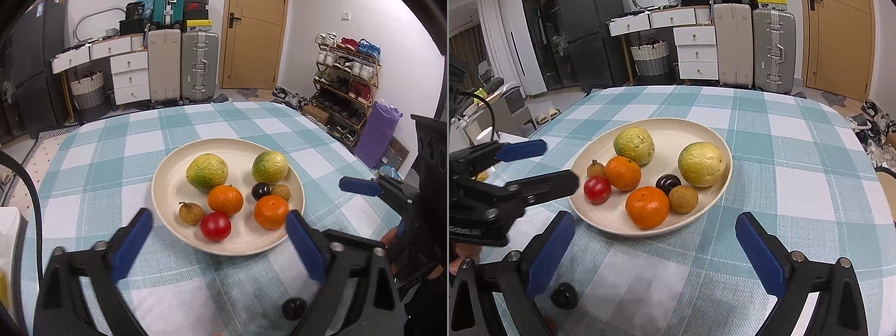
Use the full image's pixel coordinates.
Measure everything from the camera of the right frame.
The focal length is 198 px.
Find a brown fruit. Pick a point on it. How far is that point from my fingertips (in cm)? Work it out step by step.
Where the fingertips would meet: pixel (657, 214), depth ≈ 12.9 cm
Brown fruit: pixel (683, 198), depth ≈ 18.8 cm
Ahead = object depth − fingertip depth = 18.8 − 12.9 = 5.9 cm
Right of the fingertips ≈ 2.6 cm
Down from the fingertips ≈ 0.1 cm
Straight-line distance = √(ahead² + right² + down²) = √(5.9² + 2.6² + 0.1²) = 6.4 cm
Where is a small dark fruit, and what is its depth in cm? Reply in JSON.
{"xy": [565, 295], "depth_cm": 13.3}
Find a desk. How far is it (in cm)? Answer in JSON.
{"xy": [806, 163], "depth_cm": 22.9}
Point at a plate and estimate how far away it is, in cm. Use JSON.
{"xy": [671, 138], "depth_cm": 31.0}
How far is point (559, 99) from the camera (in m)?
2.383
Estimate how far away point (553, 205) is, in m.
0.244
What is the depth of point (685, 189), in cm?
19.4
